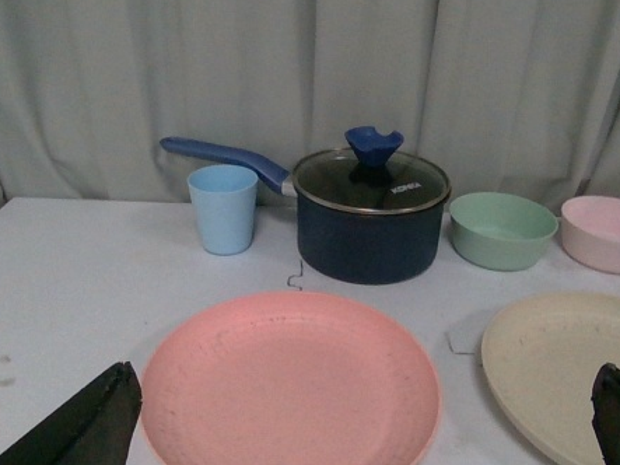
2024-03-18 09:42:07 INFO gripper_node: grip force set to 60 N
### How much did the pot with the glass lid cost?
The photo can't tell me what the pot cost.

### Depth to the point at x=438, y=206, please. In centimetres, please. Number only.
56.9

### Need the closer of the point at x=294, y=149 and the pink plate at x=290, y=399 to the camera.
pink plate at x=290, y=399

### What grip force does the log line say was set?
60 N

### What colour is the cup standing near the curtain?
The cup is light blue.

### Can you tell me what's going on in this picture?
A white table in front of a grey curtain holds two plates, a cup, a lidded pot with a long handle and two bowls, with dark gripper fingers at the edges.

